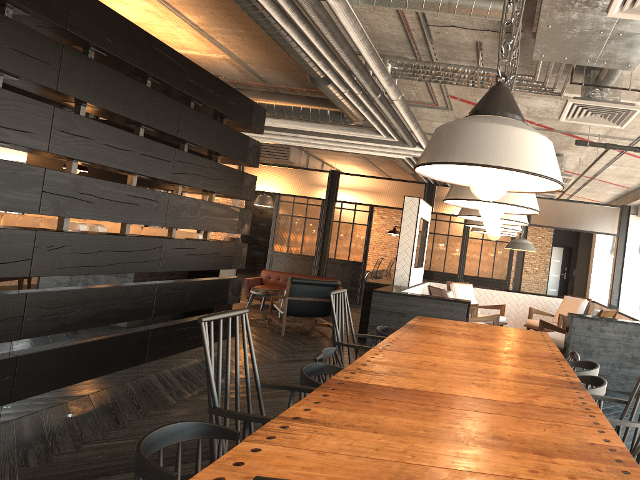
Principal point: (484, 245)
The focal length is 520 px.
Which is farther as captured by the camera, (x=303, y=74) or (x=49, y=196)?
(x=303, y=74)

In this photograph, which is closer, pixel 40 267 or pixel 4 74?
pixel 4 74

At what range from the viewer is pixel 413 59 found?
4.34 metres

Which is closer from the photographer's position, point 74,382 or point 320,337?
point 74,382

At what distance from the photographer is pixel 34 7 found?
3.00 meters

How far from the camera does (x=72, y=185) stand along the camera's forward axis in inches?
134

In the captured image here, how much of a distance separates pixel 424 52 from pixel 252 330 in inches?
182

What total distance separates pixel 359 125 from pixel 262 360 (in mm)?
3758

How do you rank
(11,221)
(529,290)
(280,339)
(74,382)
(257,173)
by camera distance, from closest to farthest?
(74,382), (11,221), (280,339), (257,173), (529,290)

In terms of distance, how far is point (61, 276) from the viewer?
137 inches

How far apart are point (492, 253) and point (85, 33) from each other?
343 inches

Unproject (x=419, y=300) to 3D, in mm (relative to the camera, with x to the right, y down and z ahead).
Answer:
(-778, 666, 6217)

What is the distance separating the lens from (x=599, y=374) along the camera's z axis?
6148 millimetres

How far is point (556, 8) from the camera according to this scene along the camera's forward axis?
9.93 ft

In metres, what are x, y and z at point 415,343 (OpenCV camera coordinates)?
(-0.43, 0.61, 3.23)

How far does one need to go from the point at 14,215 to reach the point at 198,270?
4.81 ft

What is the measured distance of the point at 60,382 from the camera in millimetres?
3517

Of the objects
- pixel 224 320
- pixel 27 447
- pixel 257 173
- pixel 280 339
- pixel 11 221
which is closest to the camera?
pixel 27 447

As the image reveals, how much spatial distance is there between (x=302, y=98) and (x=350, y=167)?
633cm

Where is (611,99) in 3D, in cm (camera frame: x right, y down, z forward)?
(106, -123, 436)

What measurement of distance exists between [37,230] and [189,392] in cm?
166

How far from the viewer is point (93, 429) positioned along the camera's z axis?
3.26 metres

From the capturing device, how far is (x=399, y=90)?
4.68 metres
